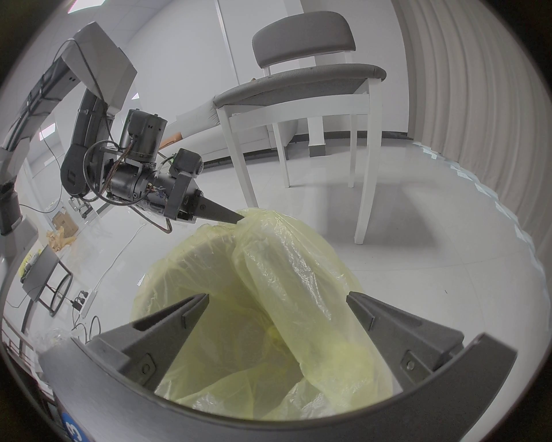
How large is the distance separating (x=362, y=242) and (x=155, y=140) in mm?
530

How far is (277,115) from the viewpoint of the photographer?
10.75 inches

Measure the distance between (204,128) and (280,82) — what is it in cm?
184.1

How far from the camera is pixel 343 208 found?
22.63 inches

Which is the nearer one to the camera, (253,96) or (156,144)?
(156,144)

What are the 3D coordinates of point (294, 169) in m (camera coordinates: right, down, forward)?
(0.133, -0.360, 1.013)

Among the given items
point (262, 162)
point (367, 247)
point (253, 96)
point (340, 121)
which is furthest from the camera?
point (340, 121)

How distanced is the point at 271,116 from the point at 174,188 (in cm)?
25.4

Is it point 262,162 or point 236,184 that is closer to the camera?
point 236,184

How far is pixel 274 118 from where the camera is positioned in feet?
0.917

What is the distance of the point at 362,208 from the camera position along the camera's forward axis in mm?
354

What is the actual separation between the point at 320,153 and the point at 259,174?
0.537 meters

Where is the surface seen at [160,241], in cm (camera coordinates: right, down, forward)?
(-59.7, 10.9, 65.0)

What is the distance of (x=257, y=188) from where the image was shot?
2.868ft

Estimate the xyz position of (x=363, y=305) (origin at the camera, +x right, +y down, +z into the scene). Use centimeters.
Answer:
(4.9, 4.7, 6.9)

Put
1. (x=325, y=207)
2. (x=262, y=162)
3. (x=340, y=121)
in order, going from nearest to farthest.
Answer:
(x=325, y=207)
(x=262, y=162)
(x=340, y=121)

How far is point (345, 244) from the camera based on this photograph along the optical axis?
0.436 metres

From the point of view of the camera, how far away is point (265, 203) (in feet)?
2.372

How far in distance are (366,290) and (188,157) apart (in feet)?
1.464

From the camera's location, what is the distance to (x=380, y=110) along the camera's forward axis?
20.5 centimetres

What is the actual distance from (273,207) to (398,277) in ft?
1.779

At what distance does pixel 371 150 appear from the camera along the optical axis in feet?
0.862

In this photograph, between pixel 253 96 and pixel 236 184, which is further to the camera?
pixel 236 184
